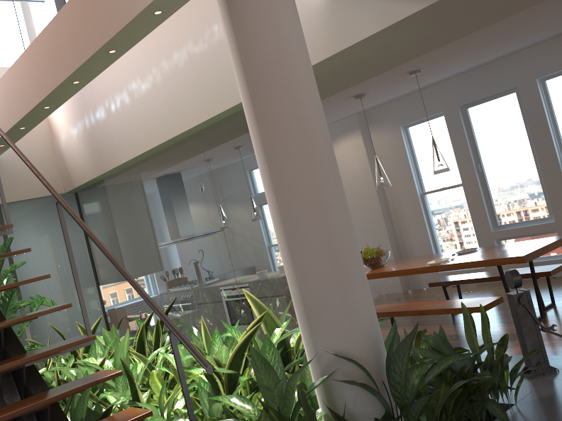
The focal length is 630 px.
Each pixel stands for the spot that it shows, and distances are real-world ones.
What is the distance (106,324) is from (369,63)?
4.04m

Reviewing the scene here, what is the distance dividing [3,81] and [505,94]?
224 inches

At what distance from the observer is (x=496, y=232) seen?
8088mm

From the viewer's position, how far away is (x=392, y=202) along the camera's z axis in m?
9.25

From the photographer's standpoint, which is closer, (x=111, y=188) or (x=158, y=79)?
(x=158, y=79)

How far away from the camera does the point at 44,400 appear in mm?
2593

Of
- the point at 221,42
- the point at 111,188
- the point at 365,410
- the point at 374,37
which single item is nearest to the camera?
the point at 365,410

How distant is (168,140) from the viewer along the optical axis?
4673 millimetres

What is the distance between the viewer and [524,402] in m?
3.03

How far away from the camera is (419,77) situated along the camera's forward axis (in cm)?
631

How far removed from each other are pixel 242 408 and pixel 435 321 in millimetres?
4620

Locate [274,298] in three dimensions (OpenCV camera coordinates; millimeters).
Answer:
(-46, 591, 4275)

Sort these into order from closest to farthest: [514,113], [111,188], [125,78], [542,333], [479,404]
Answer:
[479,404], [125,78], [542,333], [111,188], [514,113]

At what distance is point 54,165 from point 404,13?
14.4 ft

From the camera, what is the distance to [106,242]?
19.9ft

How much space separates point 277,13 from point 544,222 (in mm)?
6103

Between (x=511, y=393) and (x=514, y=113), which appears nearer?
(x=511, y=393)

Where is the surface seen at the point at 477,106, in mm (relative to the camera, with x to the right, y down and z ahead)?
(2507, -1330, 8037)

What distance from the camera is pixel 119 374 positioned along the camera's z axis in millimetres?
2808

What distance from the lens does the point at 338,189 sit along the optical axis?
2576 millimetres

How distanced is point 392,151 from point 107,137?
15.9 ft

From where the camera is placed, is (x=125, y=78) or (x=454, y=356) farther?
(x=125, y=78)

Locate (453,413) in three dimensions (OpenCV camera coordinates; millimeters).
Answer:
(757, 893, 2811)
